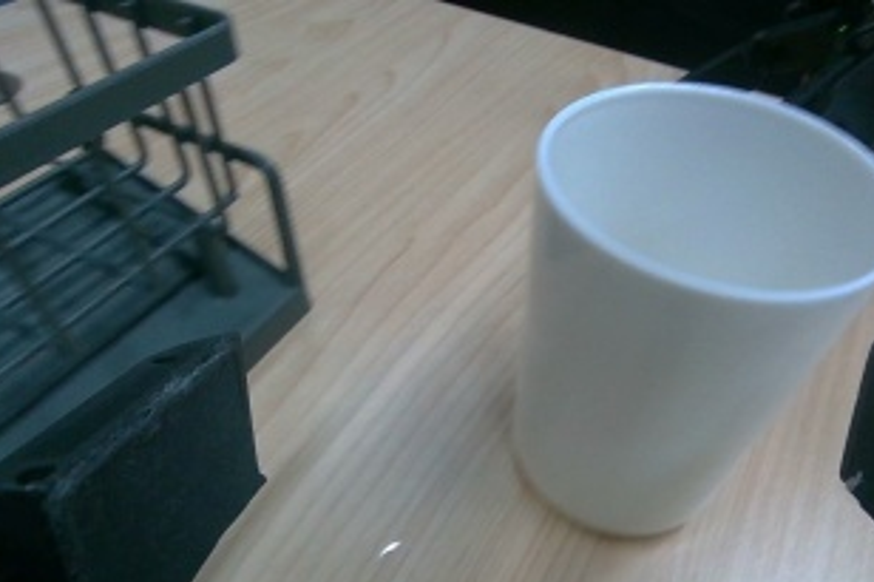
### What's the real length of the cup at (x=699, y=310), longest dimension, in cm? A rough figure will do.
About 11 cm

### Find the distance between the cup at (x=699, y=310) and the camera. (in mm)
About 106 mm

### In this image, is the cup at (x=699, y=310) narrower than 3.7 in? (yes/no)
Yes

